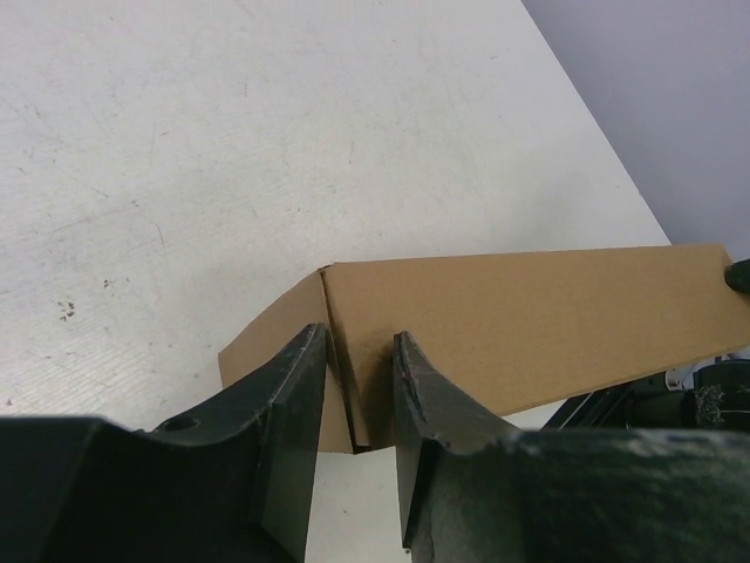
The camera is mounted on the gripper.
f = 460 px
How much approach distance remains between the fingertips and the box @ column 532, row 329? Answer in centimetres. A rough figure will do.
2 cm

